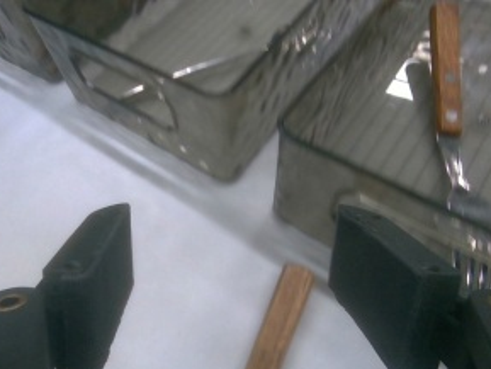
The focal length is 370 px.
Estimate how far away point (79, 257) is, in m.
0.073
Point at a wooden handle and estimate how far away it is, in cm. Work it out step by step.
Pixel: (272, 335)
Endpoints: (259, 333), (289, 345)
Apparent size = √((289 - 259)² + (345 - 333)²) = 32 px
Real size ≈ 1.5 cm
Depth = focal length × real size / apparent size = 370 × 1.5 / 32 = 17.3 cm
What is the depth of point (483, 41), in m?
0.266
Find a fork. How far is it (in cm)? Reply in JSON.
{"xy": [452, 109], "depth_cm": 22.5}
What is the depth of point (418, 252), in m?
0.074
